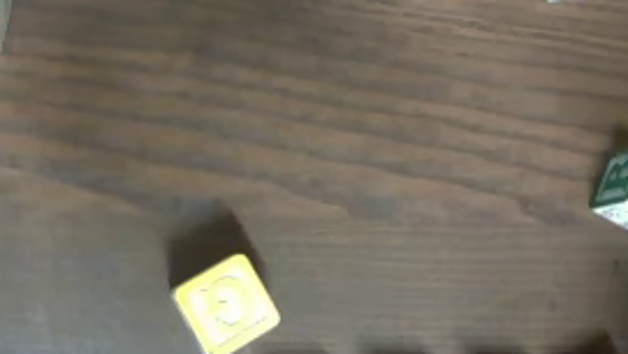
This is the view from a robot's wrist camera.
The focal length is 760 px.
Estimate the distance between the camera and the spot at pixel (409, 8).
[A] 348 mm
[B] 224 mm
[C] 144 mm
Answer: A
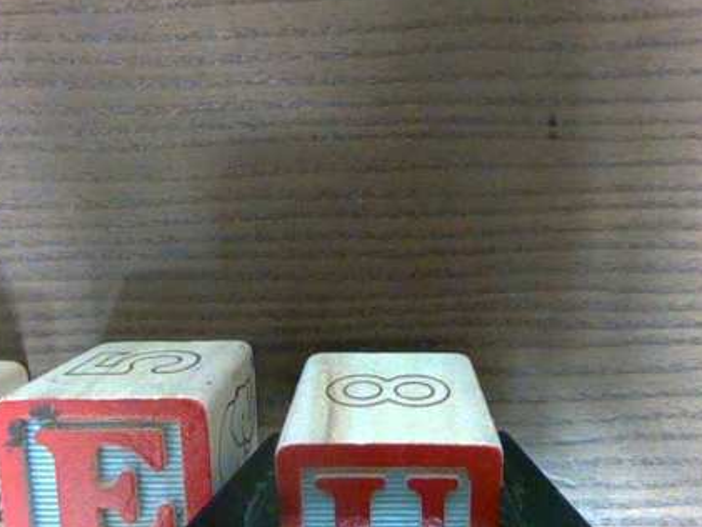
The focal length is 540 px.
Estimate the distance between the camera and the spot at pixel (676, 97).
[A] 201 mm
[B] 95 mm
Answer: B
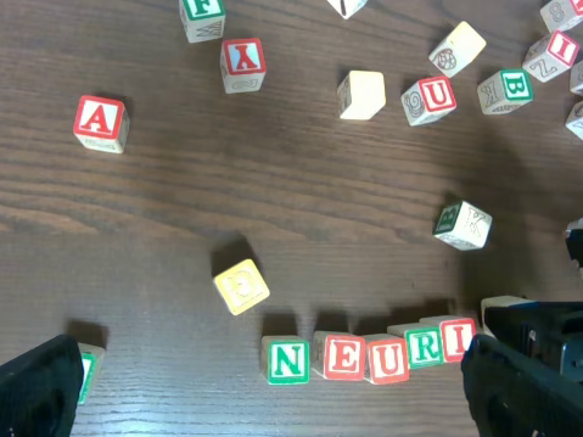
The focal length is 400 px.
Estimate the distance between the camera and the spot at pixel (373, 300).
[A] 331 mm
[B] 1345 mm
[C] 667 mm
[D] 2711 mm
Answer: A
